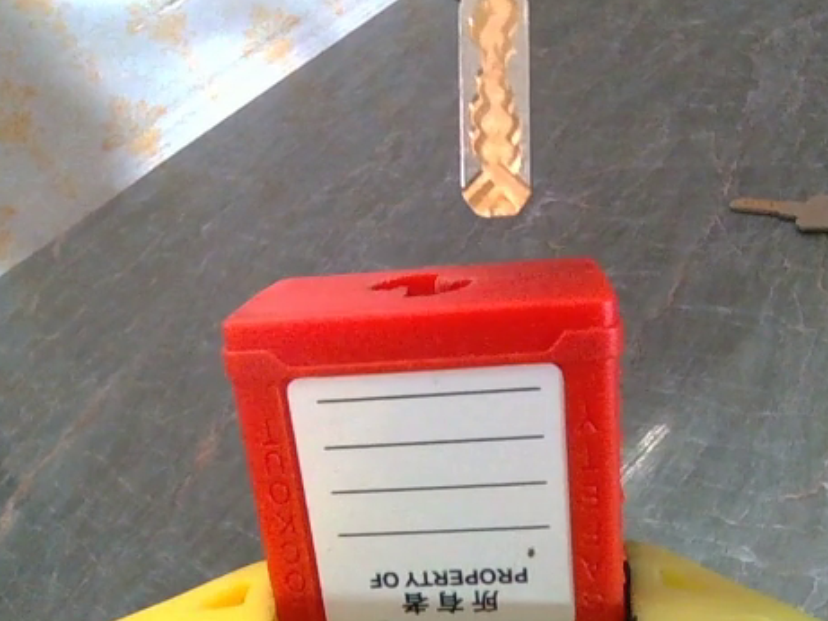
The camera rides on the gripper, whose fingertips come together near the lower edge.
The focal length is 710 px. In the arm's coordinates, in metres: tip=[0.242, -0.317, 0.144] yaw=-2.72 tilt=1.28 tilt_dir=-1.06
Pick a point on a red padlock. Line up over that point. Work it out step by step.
Red padlock: at (424, 474)
Going straight down, the gripper lands at: (461, 593)
Offset right in the image ≈ 0.005 m, ignoring height (the point only appears left of the landing spot because of the viewpoint)
Offset up in the image ≈ -0.002 m
Image right, in the arm's axes = (cos(yaw), sin(yaw)) = (cos(-2.72), sin(-2.72)) = (-0.912, -0.409)
Image up, in the arm's axes = (-sin(yaw), cos(yaw)) = (0.409, -0.912)
Move = offset right · image right + offset up · image up = 0.005 · (-0.912, -0.409) + (-0.002) · (0.409, -0.912) = (-0.005, 0.000) m
Goal = tip + move = (0.242, -0.317) + (-0.005, 0.000) = (0.237, -0.317) m
Distance to move = √((-0.005)² + 0.000²) = 0.005 m
Lined up before the move (within 0.02 m)? 0.005 < 0.02, so yes
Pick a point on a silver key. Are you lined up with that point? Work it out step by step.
Silver key: at (493, 99)
Going straight down, the gripper lands at: (461, 593)
Offset right in the image ≈ 0.020 m
Offset up in the image ≈ 0.026 m
Image right, in the arm's axes = (cos(yaw), sin(yaw)) = (cos(-2.72), sin(-2.72)) = (-0.912, -0.409)
Image up, in the arm's axes = (-sin(yaw), cos(yaw)) = (0.409, -0.912)
Move = offset right · image right + offset up · image up = 0.020 · (-0.912, -0.409) + 0.026 · (0.409, -0.912) = (-0.008, -0.032) m
Goal = tip + move = (0.242, -0.317) + (-0.008, -0.032) = (0.234, -0.349) m
Distance to move = √((-0.008)² + (-0.032)²) = 0.033 m
Lined up (within 0.02 m)? 0.033 ≥ 0.02, so no
